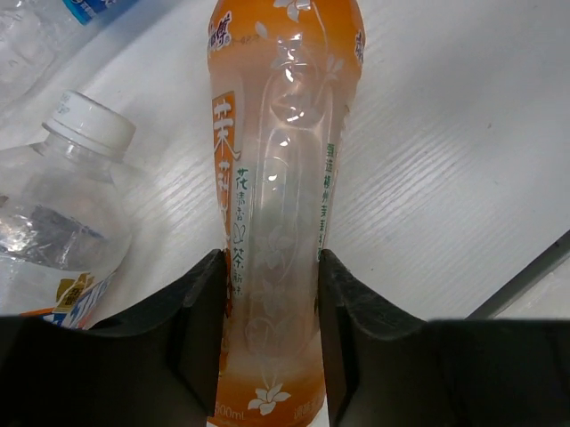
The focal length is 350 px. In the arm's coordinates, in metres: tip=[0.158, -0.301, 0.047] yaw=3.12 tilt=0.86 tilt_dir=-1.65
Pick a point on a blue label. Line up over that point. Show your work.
Blue label: at (84, 15)
Going straight down, the gripper lands at: (273, 256)
Error right in the image ≈ -0.075 m
Error up in the image ≈ 0.097 m
Image right, in the arm's axes = (cos(yaw), sin(yaw)) = (cos(3.12), sin(3.12)) = (-1.000, 0.022)
Image up, in the arm's axes = (-sin(yaw), cos(yaw)) = (-0.022, -1.000)
Move = error right × image right + error up × image up = -0.075 × (-1.000, 0.022) + 0.097 × (-0.022, -1.000) = (0.073, -0.099) m
New position = tip + move = (0.158, -0.301) + (0.073, -0.099) = (0.231, -0.400) m
Length of the move = √(0.073² + (-0.099)²) = 0.123 m
Already lined up (within 0.02 m)? 0.123 ≥ 0.02, so no
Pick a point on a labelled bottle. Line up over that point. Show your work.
Labelled bottle: at (286, 57)
Going straight down, the gripper lands at: (273, 256)
Error right in the image ≈ 0.003 m
Error up in the image ≈ 0.071 m
Image right, in the arm's axes = (cos(yaw), sin(yaw)) = (cos(3.12), sin(3.12)) = (-1.000, 0.022)
Image up, in the arm's axes = (-sin(yaw), cos(yaw)) = (-0.022, -1.000)
Move = error right × image right + error up × image up = 0.003 × (-1.000, 0.022) + 0.071 × (-0.022, -1.000) = (-0.005, -0.071) m
New position = tip + move = (0.158, -0.301) + (-0.005, -0.071) = (0.153, -0.372) m
Length of the move = √((-0.005)² + (-0.071)²) = 0.071 m
Already lined up (within 0.02 m)? 0.071 ≥ 0.02, so no
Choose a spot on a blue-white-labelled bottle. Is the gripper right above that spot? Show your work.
Blue-white-labelled bottle: at (36, 27)
Going straight down, the gripper lands at: (273, 256)
Error right in the image ≈ -0.115 m
Error up in the image ≈ 0.111 m
Image right, in the arm's axes = (cos(yaw), sin(yaw)) = (cos(3.12), sin(3.12)) = (-1.000, 0.022)
Image up, in the arm's axes = (-sin(yaw), cos(yaw)) = (-0.022, -1.000)
Move = error right × image right + error up × image up = -0.115 × (-1.000, 0.022) + 0.111 × (-0.022, -1.000) = (0.113, -0.114) m
New position = tip + move = (0.158, -0.301) + (0.113, -0.114) = (0.271, -0.415) m
Length of the move = √(0.113² + (-0.114)²) = 0.161 m
Lined up (within 0.02 m)? 0.161 ≥ 0.02, so no
